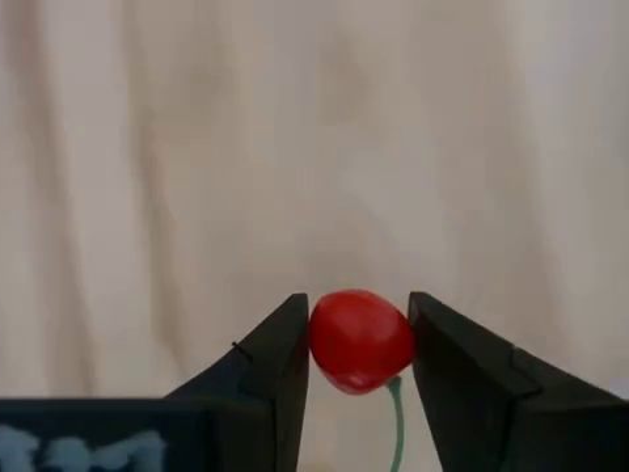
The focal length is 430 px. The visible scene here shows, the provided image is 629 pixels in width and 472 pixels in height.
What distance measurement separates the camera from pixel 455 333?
0.079 meters

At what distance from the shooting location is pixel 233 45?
218mm

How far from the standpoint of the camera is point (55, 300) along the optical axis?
21.8cm

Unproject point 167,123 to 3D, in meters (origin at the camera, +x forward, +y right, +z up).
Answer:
(0.219, -0.076, 0.058)

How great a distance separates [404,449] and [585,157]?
0.548 ft

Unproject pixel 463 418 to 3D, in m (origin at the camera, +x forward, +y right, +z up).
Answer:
(0.073, 0.026, -0.032)

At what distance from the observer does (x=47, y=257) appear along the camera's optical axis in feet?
0.719

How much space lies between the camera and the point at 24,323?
0.218m

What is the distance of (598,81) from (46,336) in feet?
1.002

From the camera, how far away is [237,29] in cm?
21.9

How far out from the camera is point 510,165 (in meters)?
0.207

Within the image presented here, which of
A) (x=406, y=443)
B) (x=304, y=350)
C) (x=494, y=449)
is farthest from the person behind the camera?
(x=406, y=443)

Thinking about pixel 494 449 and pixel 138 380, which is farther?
pixel 138 380

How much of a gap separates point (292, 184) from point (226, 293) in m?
0.064

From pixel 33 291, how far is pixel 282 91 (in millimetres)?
165

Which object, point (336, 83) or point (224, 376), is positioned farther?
point (336, 83)

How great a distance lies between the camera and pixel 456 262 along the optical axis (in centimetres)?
20.7

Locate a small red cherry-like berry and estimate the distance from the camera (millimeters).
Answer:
[359, 340], 92 millimeters
